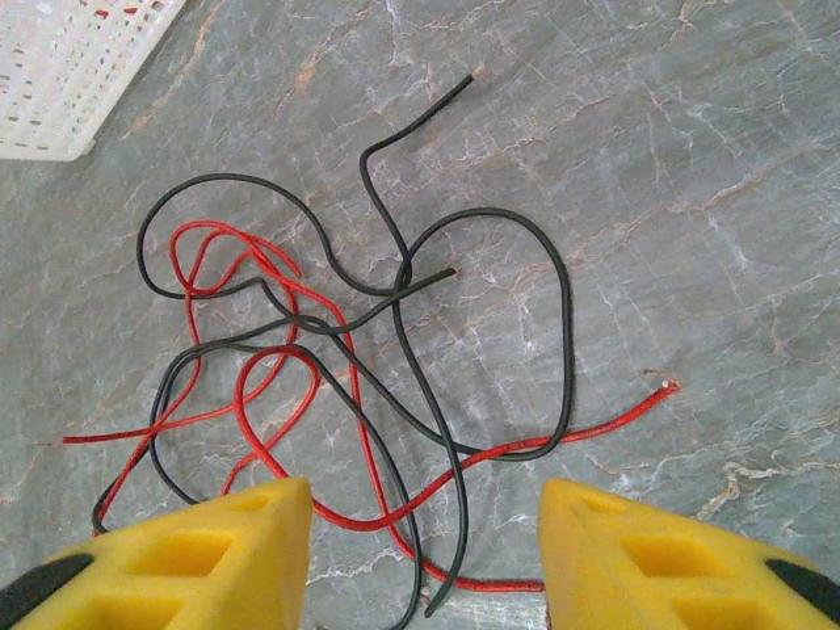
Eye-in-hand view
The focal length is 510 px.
How far do I need to slide sideways to line up with the white basket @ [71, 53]?
1: left 22.5 cm
2: right 22.5 cm
1
Depth estimate for the white basket, please.
1: 15.9 cm
2: 3.9 cm
3: 32.2 cm
4: 7.9 cm
3
